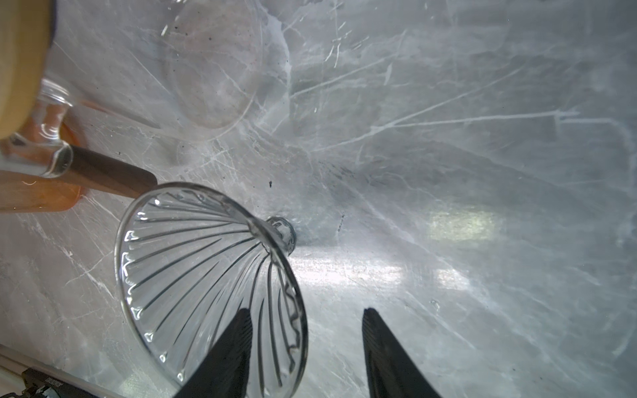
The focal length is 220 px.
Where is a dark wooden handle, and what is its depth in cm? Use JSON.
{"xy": [96, 171], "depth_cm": 13.0}
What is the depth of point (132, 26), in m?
0.194
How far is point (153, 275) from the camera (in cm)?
12.8
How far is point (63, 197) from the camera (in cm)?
23.9
